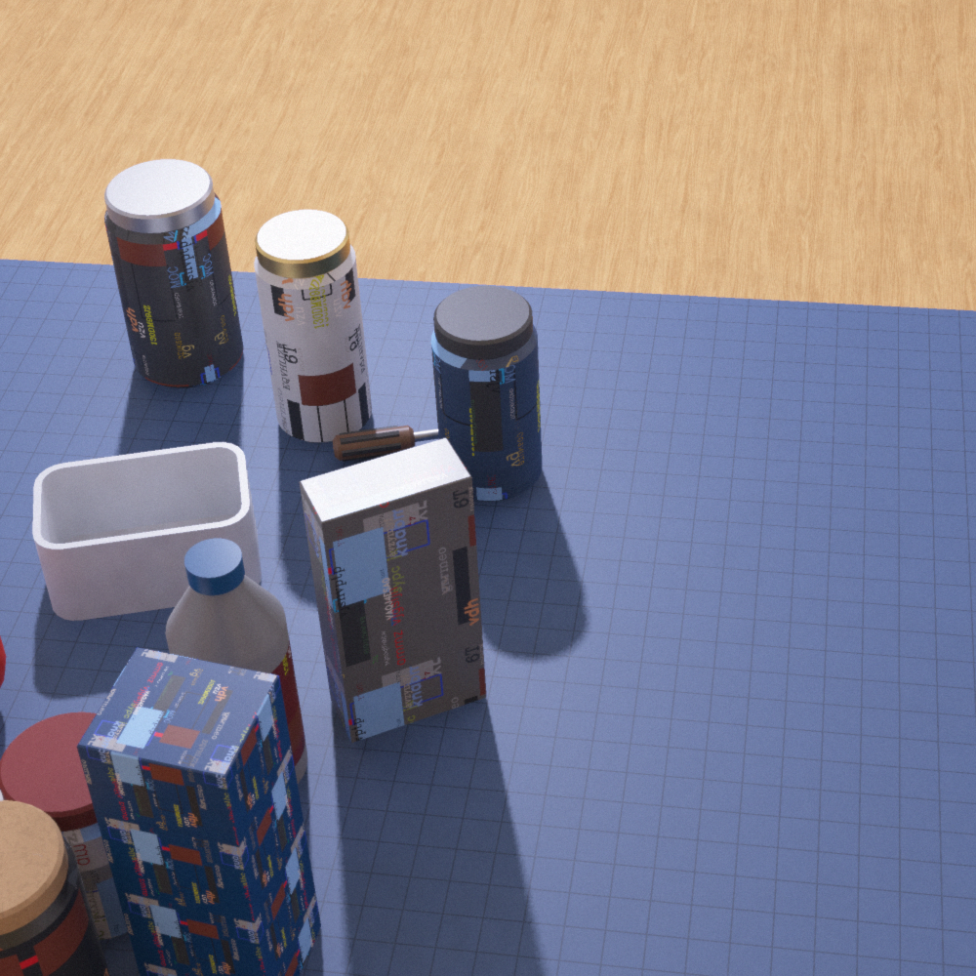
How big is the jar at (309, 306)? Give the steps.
Physical size ~ 15.9 cm
Edge pixels: (299, 211), (325, 442)
Size in pixels = sqrt((325 - 299)**2 + (442 - 211)**2) = 232 px
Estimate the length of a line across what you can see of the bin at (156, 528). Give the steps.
Physical size ~ 13.2 cm
Edge pixels: (36, 546), (254, 515)
Size in pixels = sqrt((254 - 36)**2 + (546 - 515)**2) = 220 px
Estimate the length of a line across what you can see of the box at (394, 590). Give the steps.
Physical size ~ 9.1 cm
Edge pixels: (316, 602), (478, 578)
Size in pixels = sqrt((478 - 316)**2 + (602 - 578)**2) = 164 px
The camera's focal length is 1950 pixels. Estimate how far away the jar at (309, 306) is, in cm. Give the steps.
Distance from the camera = focal length * physical size / size in pixels = 1950 * 15.9 / 232 = 133.6 cm
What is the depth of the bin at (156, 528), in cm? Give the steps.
Distance from the camera = focal length * physical size / size in pixels = 1950 * 13.2 / 220 = 117.0 cm
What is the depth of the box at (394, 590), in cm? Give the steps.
Distance from the camera = focal length * physical size / size in pixels = 1950 * 9.1 / 164 = 108.2 cm
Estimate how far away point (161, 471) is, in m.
1.248
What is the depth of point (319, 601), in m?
1.090
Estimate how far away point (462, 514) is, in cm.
105.1
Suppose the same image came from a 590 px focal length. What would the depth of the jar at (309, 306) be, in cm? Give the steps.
Distance from the camera = focal length * physical size / size in pixels = 590 * 15.9 / 232 = 40.4 cm
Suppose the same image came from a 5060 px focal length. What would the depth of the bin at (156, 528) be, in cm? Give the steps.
Distance from the camera = focal length * physical size / size in pixels = 5060 * 13.2 / 220 = 303.6 cm
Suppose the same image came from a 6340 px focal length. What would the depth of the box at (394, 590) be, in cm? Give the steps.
Distance from the camera = focal length * physical size / size in pixels = 6340 * 9.1 / 164 = 351.8 cm
